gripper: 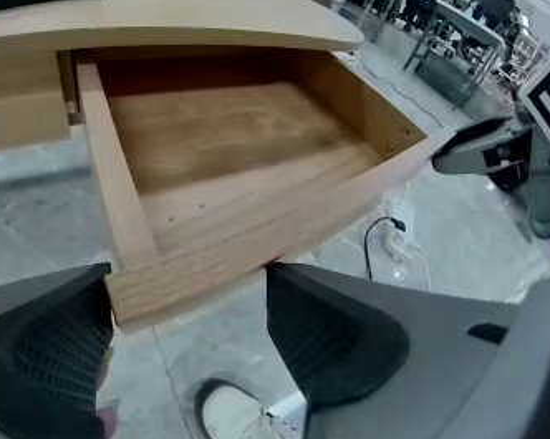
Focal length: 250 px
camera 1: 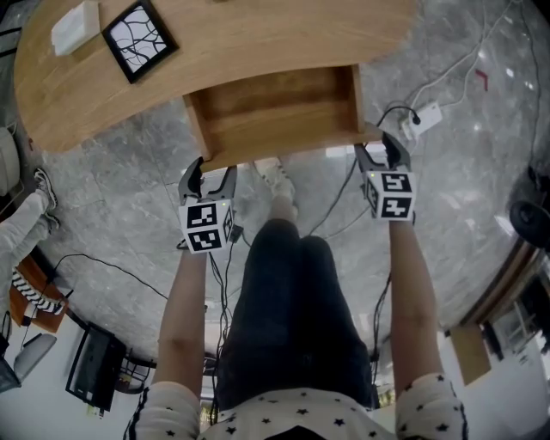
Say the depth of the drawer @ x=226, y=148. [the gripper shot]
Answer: 17.3 cm
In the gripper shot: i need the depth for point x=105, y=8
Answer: 11.6 cm
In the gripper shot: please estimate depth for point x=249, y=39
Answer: 18.4 cm
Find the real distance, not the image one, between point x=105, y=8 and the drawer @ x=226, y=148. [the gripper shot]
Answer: 15.3 cm
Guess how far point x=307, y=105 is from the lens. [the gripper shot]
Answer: 26.0 cm
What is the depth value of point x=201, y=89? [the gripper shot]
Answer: 19.6 cm
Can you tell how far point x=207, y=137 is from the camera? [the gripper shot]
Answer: 17.0 cm
